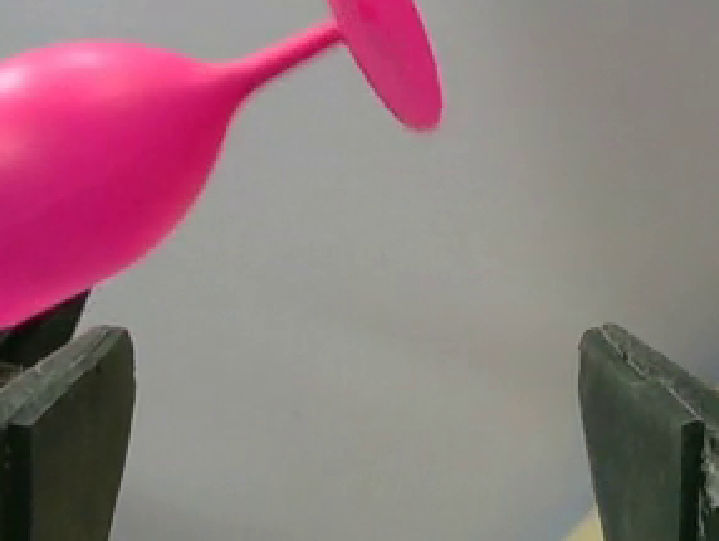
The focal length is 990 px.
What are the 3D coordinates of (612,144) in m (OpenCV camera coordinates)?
(0.207, -0.103, 0.805)

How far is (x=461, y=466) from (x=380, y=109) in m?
0.308

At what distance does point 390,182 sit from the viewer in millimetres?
770

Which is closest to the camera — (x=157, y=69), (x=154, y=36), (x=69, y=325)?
(x=157, y=69)

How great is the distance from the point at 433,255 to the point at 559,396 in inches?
6.74

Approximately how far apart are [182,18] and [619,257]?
404 mm

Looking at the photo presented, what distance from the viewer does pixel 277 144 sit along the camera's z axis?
0.744 m

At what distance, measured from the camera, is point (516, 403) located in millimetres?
837

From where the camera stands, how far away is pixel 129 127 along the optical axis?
28.7 cm

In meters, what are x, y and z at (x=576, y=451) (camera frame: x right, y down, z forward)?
(0.189, 0.156, 0.860)

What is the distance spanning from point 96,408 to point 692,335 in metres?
0.800

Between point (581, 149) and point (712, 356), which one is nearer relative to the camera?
point (581, 149)

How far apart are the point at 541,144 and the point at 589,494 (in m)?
0.313

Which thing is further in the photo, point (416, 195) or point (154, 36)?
point (416, 195)

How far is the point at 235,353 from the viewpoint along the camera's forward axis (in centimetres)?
77.3

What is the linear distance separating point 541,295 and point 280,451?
24.9 centimetres

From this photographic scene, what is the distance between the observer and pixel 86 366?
0.127m

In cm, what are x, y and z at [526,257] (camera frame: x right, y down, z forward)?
(13.7, -1.1, 81.0)

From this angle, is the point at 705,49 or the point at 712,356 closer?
the point at 705,49

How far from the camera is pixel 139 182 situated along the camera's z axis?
29.3cm

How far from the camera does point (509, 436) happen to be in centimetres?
84.2

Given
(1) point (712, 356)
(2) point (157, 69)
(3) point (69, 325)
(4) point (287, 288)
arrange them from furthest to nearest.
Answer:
(1) point (712, 356)
(4) point (287, 288)
(3) point (69, 325)
(2) point (157, 69)

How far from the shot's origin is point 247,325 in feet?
2.527
